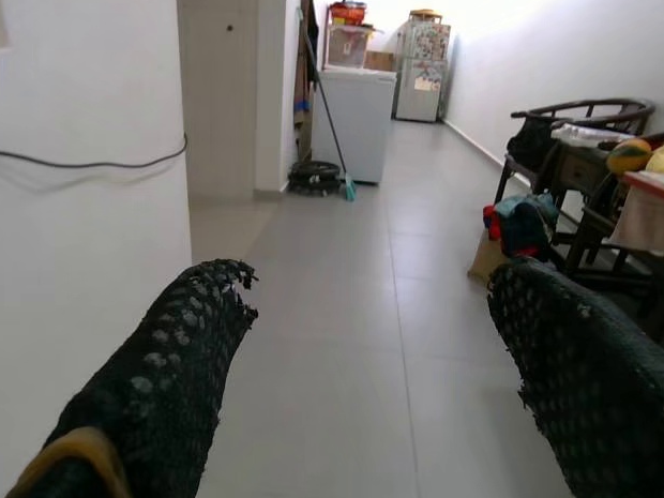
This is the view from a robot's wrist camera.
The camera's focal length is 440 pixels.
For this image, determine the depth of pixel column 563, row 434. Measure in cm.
7.6 cm.
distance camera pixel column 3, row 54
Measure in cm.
56.3 cm.
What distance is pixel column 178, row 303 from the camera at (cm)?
7.8 cm.
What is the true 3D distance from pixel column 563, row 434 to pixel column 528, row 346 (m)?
0.016 m.
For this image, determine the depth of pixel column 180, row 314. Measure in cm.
7.5 cm.
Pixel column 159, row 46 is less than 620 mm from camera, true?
No.
